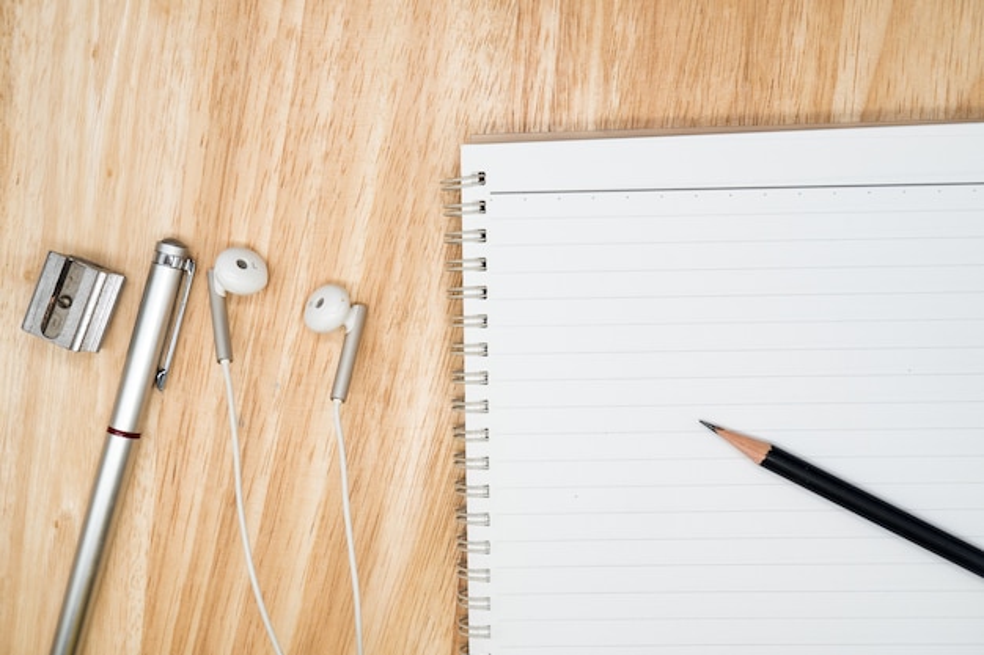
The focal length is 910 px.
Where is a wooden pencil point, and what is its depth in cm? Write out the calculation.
Pixel: (745, 443)
Endpoints: (701, 421), (767, 454)
Size in the image = √((767 − 701)² + (454 − 421)²) = 74 px
Real size ≈ 2.1 cm
Distance = focal length × real size ÷ size in the image = 910 × 2.1 ÷ 74 = 25.8 cm
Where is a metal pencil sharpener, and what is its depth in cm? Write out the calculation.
Pixel: (73, 302)
Endpoints: (51, 341), (93, 264)
Size in the image = √((93 − 51)² + (341 − 264)²) = 88 px
Real size ≈ 2.7 cm
Distance = focal length × real size ÷ size in the image = 910 × 2.7 ÷ 88 = 27.9 cm
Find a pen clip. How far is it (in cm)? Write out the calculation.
Pixel: (175, 324)
Endpoints: (159, 388), (192, 259)
Size in the image = √((192 − 159)² + (388 − 259)²) = 133 px
Real size ≈ 4.1 cm
Distance = focal length × real size ÷ size in the image = 910 × 4.1 ÷ 133 = 28.1 cm
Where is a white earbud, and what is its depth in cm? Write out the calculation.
Pixel: (330, 319)
Endpoints: (329, 285), (348, 395)
Size in the image = √((348 − 329)² + (395 − 285)²) = 112 px
Real size ≈ 3.3 cm
Distance = focal length × real size ÷ size in the image = 910 × 3.3 ÷ 112 = 26.8 cm
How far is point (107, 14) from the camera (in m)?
0.28
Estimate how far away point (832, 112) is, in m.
0.27
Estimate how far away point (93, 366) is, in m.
0.28
